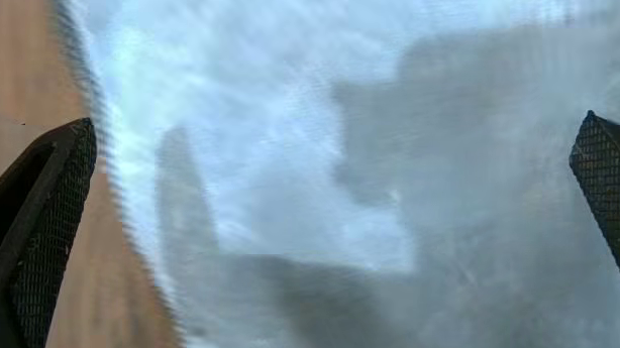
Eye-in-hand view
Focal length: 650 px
**Camera-to-point <392, 20> range in cm? Round it. Return JSON.**
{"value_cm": 15}

**Compare point <448, 230> with point <74, 168>: which one is closer to the camera? Return JSON.**
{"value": "point <74, 168>"}

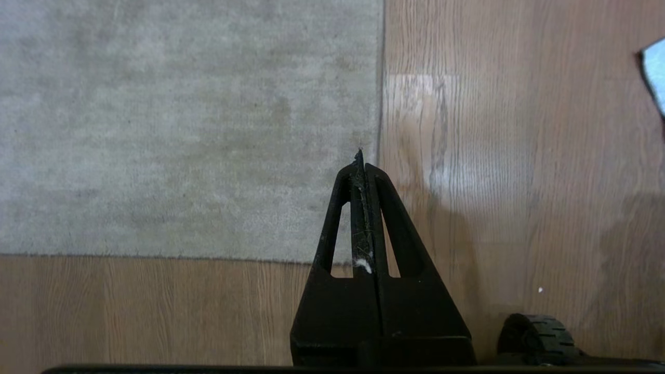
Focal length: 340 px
**Camera-to-point <90, 35> range in cm? Round it. Return JSON.**
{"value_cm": 58}

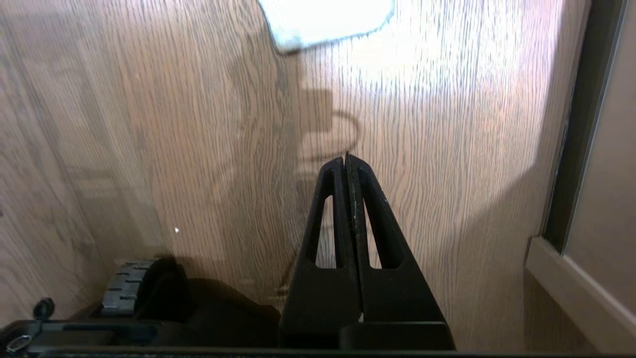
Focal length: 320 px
**Camera-to-point <573, 85> range in cm? Round it. Return JSON.**
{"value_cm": 42}

